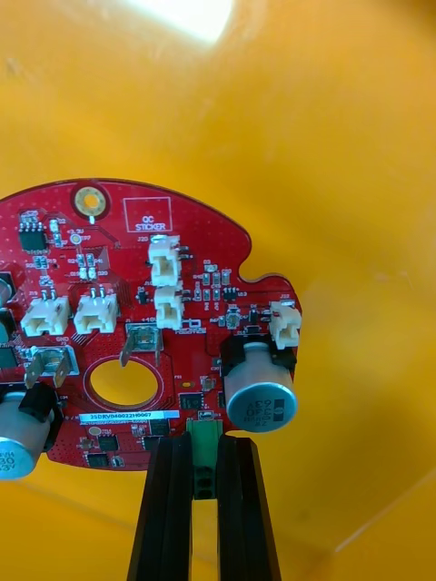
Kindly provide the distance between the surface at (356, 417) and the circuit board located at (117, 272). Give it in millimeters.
Roughly 126 mm in a straight line.

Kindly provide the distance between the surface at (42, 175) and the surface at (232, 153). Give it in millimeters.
Roughly 66 mm in a straight line.

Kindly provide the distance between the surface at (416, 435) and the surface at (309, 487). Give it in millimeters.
Roughly 58 mm in a straight line.

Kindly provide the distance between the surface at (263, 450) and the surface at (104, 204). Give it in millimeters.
Roughly 139 mm in a straight line.

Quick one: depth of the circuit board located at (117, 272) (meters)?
Somewhere near 0.095 m.

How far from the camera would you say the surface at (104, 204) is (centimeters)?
Looks like 8.8 cm.

